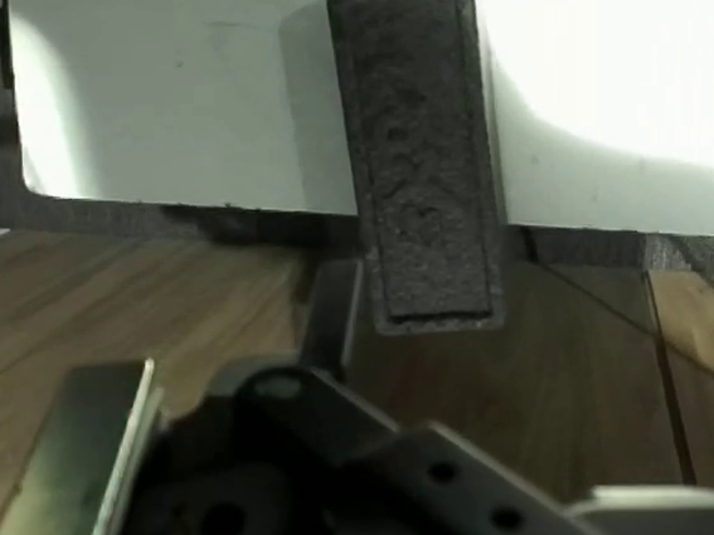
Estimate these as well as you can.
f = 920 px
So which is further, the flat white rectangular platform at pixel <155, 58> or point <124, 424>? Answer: The flat white rectangular platform at pixel <155, 58>, it's more distant.
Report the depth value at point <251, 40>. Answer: Looks like 34.1 cm.
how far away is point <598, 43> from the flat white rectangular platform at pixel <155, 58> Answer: They're about 16.5 cm apart.
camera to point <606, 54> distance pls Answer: Roughly 31.0 cm.
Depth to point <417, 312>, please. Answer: Depth: 33.0 cm.
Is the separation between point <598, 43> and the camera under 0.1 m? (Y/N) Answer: N.
